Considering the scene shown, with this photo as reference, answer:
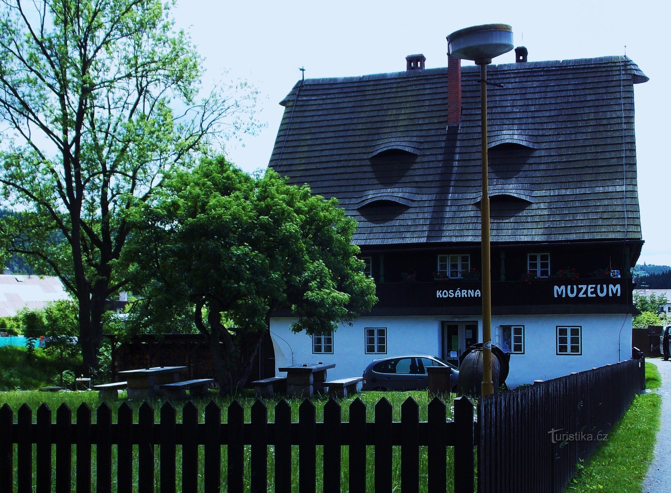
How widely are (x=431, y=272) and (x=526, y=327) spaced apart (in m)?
4.42

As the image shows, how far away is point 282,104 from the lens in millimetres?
38905

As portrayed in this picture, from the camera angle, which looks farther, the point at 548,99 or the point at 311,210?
the point at 548,99

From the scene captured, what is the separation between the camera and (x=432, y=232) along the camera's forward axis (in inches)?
1202

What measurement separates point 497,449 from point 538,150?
1092 inches

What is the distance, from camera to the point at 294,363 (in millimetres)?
31095

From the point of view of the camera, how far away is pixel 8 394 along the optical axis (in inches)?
911

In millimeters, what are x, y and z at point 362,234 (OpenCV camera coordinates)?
(1127, -512, 31468)

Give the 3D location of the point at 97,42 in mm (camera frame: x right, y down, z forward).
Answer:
(-10979, -9413, 35000)

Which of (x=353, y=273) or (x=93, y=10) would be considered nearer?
(x=353, y=273)

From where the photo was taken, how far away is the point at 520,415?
7148 mm

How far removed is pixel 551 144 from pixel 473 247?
644cm

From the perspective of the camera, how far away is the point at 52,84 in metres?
34.7

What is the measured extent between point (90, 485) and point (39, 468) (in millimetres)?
451

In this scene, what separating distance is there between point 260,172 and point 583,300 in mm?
13420

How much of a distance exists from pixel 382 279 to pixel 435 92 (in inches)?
411

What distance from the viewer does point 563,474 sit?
360 inches

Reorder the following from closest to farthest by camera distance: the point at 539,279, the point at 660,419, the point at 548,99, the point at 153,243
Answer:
the point at 660,419, the point at 153,243, the point at 539,279, the point at 548,99

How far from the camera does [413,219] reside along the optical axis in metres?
31.4

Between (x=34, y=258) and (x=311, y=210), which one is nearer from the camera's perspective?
(x=311, y=210)

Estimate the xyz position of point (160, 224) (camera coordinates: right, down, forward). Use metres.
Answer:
(-4.75, -0.59, 20.56)

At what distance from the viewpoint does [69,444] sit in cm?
582

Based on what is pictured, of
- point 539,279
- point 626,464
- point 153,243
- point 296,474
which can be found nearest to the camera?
point 296,474
